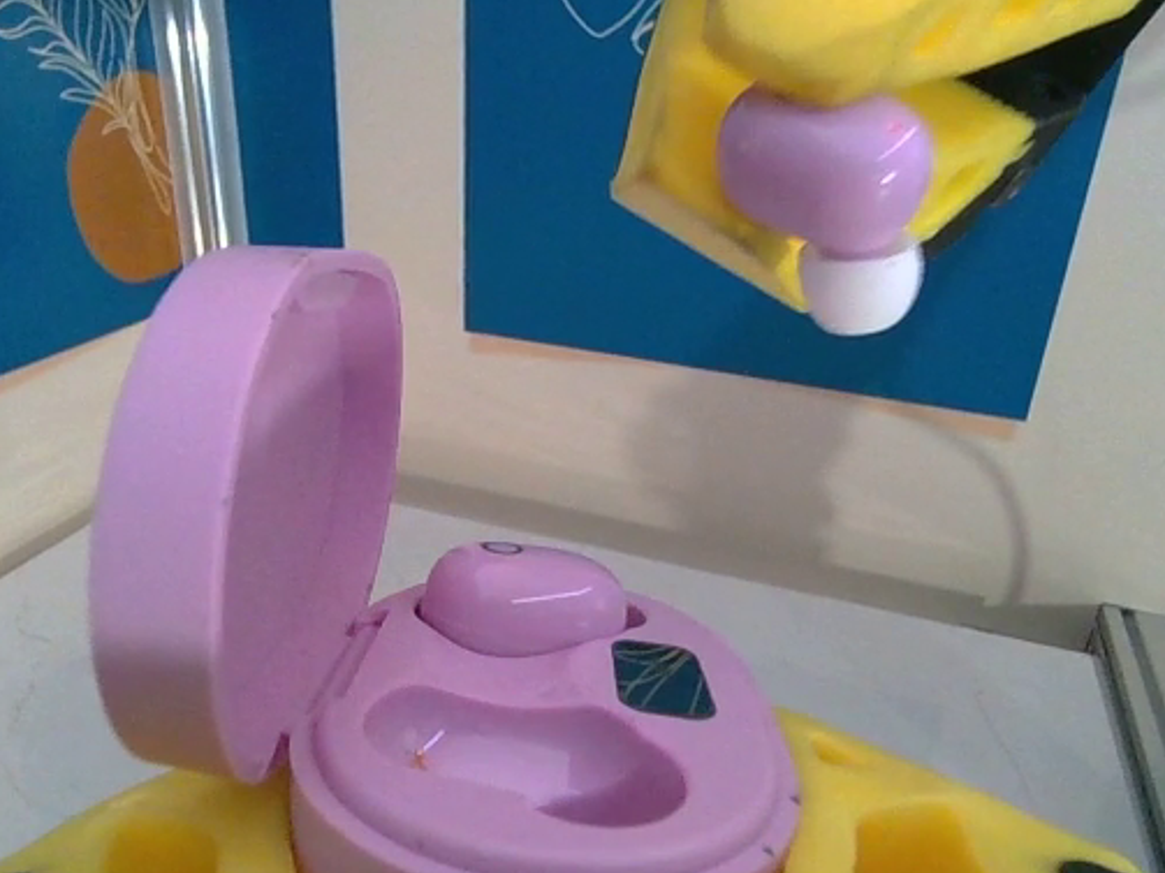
Question: In this picture, how far from the camera is the lid? A rough figure will do. Spell it out.
Answer: five centimetres

Question: Next: overall length of the seated earbud near (501, 598). A rough figure will do. Spell it out.
Answer: two centimetres

